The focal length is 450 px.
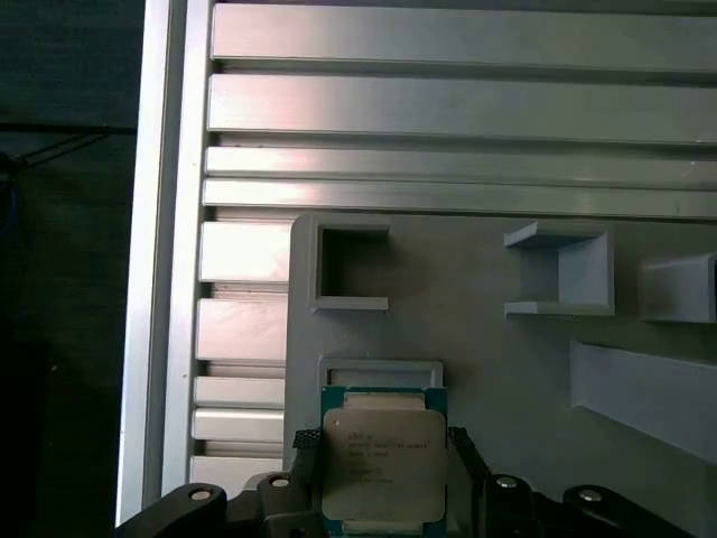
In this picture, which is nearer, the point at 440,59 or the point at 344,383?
the point at 344,383

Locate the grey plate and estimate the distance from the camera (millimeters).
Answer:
[459,286], 222 millimeters

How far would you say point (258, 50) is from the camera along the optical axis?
23.7 centimetres

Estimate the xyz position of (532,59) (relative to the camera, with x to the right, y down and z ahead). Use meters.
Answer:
(0.094, -0.114, 0.236)

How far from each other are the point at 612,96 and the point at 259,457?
0.263 meters

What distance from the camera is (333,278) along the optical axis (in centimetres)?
22.1

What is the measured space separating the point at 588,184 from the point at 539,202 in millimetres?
29

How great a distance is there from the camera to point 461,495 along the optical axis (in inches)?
5.02

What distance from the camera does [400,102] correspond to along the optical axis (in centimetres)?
23.5

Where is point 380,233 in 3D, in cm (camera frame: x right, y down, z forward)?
(1.1, -1.8, 20.0)

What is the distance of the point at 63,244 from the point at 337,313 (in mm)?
1120

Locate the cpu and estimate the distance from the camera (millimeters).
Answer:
(383,464), 151 millimeters

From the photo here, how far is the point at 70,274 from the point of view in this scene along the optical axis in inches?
42.32

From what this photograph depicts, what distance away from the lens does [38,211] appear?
3.572 feet

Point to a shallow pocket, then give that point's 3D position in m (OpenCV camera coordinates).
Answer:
[381, 367], at (0.012, 0.044, 0.209)

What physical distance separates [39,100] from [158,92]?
3.863ft

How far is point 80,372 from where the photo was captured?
41.47 inches

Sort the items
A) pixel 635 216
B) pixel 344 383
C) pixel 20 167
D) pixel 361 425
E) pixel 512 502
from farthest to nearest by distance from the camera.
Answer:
pixel 20 167 → pixel 635 216 → pixel 344 383 → pixel 361 425 → pixel 512 502

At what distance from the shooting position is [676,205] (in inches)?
9.09

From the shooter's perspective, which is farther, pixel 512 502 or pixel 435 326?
pixel 435 326
